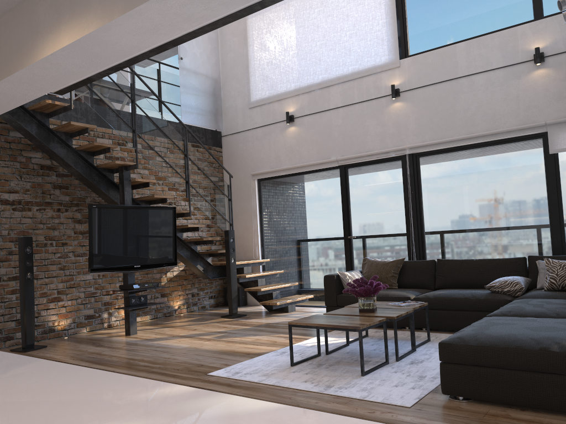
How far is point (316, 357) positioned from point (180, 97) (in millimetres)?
5041

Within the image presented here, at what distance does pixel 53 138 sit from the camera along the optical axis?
552cm

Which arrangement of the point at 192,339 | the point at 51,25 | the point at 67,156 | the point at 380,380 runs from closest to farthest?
the point at 51,25
the point at 380,380
the point at 192,339
the point at 67,156

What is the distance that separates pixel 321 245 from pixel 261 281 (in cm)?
104

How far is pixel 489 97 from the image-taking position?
5779mm

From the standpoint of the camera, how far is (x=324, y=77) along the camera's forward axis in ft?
23.4

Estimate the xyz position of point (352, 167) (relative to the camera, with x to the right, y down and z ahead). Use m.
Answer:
(0.99, -0.74, 6.94)

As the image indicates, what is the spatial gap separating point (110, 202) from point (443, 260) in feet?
13.4

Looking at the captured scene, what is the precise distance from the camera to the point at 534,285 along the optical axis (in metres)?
5.00

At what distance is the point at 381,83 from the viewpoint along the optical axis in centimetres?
661

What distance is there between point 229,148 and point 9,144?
3.51 meters

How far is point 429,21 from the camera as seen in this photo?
20.6 feet

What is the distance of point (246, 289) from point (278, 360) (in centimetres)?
285

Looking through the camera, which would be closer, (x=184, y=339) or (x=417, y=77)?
(x=184, y=339)

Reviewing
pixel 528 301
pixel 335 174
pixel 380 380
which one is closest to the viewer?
pixel 380 380

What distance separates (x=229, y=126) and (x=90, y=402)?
7675 mm

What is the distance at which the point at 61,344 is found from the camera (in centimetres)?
544

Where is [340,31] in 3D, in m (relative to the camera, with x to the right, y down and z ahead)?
(0.82, -2.69, 6.99)

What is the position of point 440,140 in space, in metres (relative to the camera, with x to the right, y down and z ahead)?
(1.96, -0.98, 6.07)

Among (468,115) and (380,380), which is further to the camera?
(468,115)

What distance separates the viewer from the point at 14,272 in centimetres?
551

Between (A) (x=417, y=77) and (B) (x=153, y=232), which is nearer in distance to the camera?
(B) (x=153, y=232)

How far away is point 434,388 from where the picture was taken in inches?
122
